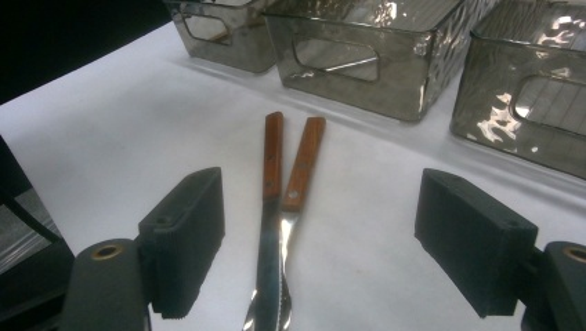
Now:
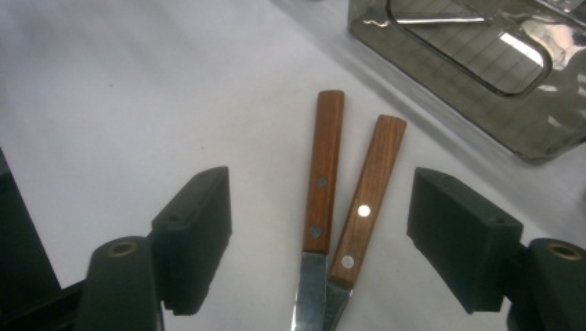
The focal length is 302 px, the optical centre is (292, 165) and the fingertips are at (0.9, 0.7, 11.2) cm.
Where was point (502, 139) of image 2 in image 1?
[391, 114]
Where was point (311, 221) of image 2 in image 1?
[266, 181]
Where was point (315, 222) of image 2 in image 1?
[269, 179]
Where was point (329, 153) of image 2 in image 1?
[274, 143]
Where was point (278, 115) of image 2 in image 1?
[241, 137]
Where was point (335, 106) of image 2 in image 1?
[276, 119]
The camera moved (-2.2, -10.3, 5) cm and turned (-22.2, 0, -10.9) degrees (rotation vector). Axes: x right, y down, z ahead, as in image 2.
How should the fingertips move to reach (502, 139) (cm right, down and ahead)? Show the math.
Match in image 1: (391, 114)
Lens distortion: small
With the camera's turn undone = (391, 114) rotated by (22.2, 0, 10.9) degrees = (426, 3)
Disparity in y = 3 - 139 = -136 px
Pixels from centre = 3 - 165 = -162 px
Depth = (focal length × move down - pixels from centre × move ahead) / disparity = (302 × (-10.3) - (-162) × 5) / (-136) = (-3110.6 - (-810)) / (-136) = -2300.6 / (-136) = 16.9 cm
Right of the camera ≈ 11.9 cm
Down from the camera ≈ -1.5 cm
Offset = (right, down, depth) - fingertips = (11.9, -1.5, 16.9) - (0.9, 0.7, 11.2) = (11.0, -2.2, 5.7) cm
Between the fingers? no
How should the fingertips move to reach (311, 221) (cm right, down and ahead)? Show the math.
Match in image 1: (266, 181)
Lens distortion: small
With the camera's turn undone = (266, 181) rotated by (22.2, 0, 10.9) degrees = (273, 55)
Disparity in y = 55 - 221 = -166 px
Pixels from centre = 55 - 165 = -110 px
Depth = (focal length × move down - pixels from centre × move ahead) / disparity = (302 × (-10.3) - (-110) × 5) / (-166) = (-3110.6 - (-550)) / (-166) = -2560.6 / (-166) = 15.4 cm
Right of the camera = (x - centre x) × depth / focal length = (311 - 292) × 15.4 / 302 = 1.0 cm
Down from the camera = (y - centre y) × depth / focal length = (221 - 165) × 15.4 / 302 = 2.9 cm
Offset = (right, down, depth) - fingertips = (1.0, 2.9, 15.4) - (0.9, 0.7, 11.2) = (0.1, 2.2, 4.2) cm
Between the fingers? no
